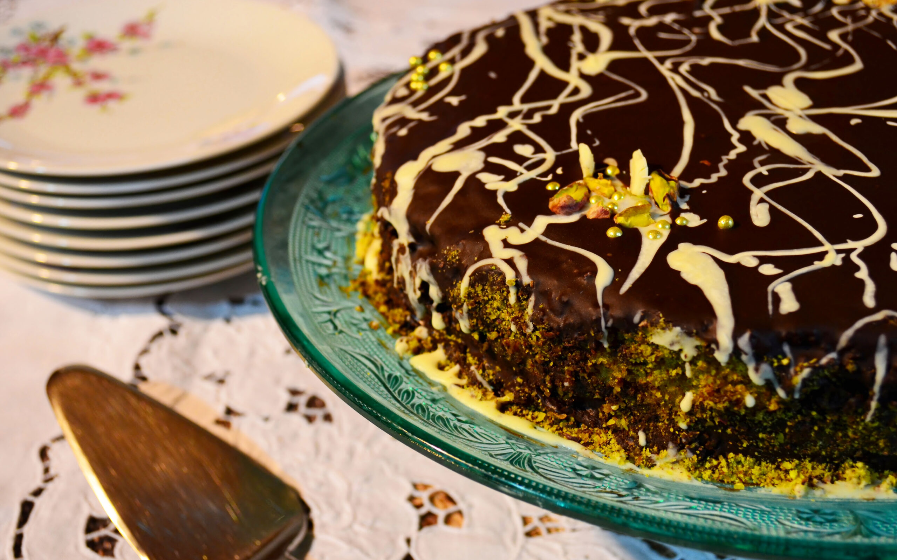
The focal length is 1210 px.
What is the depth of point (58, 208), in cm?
52.9
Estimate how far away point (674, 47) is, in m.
0.517
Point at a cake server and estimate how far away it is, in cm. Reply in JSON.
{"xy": [172, 477], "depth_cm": 45.0}
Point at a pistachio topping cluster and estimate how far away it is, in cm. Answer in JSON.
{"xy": [619, 200], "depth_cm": 41.7}
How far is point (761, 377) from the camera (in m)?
0.379
